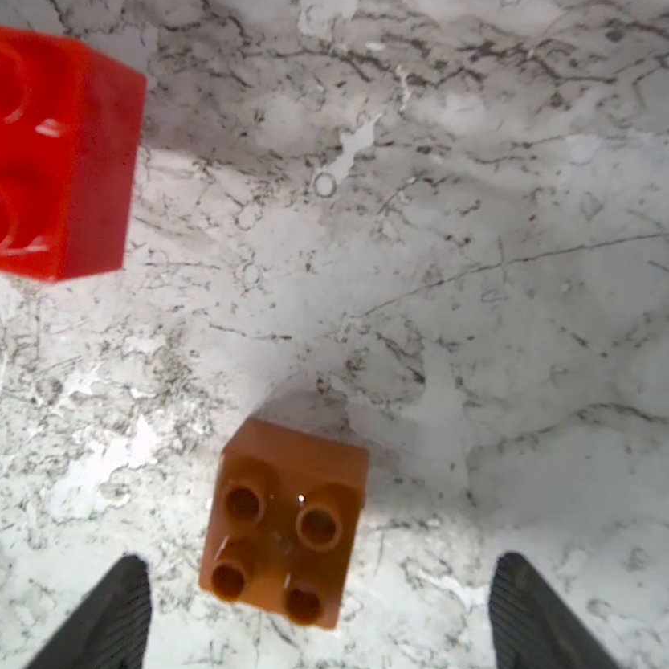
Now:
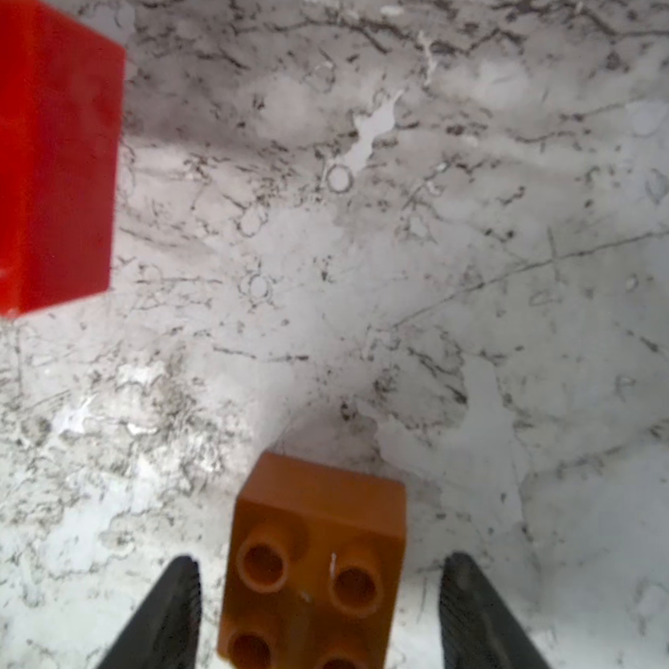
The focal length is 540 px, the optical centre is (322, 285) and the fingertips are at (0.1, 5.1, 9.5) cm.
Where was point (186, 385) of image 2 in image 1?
[184, 357]
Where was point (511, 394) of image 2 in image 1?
[462, 377]
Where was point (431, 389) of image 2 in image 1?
[395, 370]
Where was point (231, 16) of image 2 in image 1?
[240, 42]
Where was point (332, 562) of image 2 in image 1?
[301, 505]
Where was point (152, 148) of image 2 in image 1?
[166, 149]
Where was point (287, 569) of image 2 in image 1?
[263, 508]
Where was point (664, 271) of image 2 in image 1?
[593, 278]
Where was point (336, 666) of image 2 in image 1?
[300, 595]
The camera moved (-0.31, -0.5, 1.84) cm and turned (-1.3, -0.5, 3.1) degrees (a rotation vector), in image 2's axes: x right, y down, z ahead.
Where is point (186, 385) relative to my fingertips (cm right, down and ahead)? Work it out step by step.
Same point in image 1: (184, 357)
Lens distortion: small
Corrected for the turn = (184, 357) rotated by (1.3, 0.5, -3.1) degrees = (193, 352)
Disparity in y = 352 − 385 = -33 px
Pixels from centre = 352 − 285 = 67 px
Depth = (focal length × move down − pixels from centre × move ahead) ÷ disparity = (540 × (-0.5) − 67 × 1.84) ÷ (-33) = (-270 − 123.28) ÷ (-33) = -393.28 ÷ (-33) = 11.9 cm
Right of the camera = (x − centre x) × depth ÷ focal length = (186 − 322) × 11.9 ÷ 540 = -3.0 cm
Down from the camera = (y − centre y) × depth ÷ focal length = (385 − 285) × 11.9 ÷ 540 = 2.2 cm
Offset = (right, down, depth) − fingertips = (-3.0, 2.2, 11.9) − (0.1, 5.1, 9.5) = (-3.1, -2.9, 2.4) cm
Between the fingers? no
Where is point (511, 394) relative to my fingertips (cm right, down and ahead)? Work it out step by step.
Same point in image 1: (462, 377)
Lens distortion: small
Corrected for the turn = (462, 377) rotated by (1.3, 0.5, -3.1) degrees = (471, 357)
Disparity in x = 471 − 511 = -40 px
Pixels from centre = 471 − 322 = 149 px
Depth = (focal length × move right − pixels from centre × move ahead) ÷ disparity = (540 × (-0.31) − 149 × 1.84) ÷ (-40) = (-167.4 − 274.16) ÷ (-40) = -441.56 ÷ (-40) = 11.0 cm
Right of the camera = (x − centre x) × depth ÷ focal length = (511 − 322) × 11.0 ÷ 540 = 3.9 cm
Down from the camera = (y − centre y) × depth ÷ focal length = (394 − 285) × 11.0 ÷ 540 = 2.2 cm
Offset = (right, down, depth) − fingertips = (3.9, 2.2, 11.0) − (0.1, 5.1, 9.5) = (3.8, -2.9, 1.5) cm
Between the fingers? no
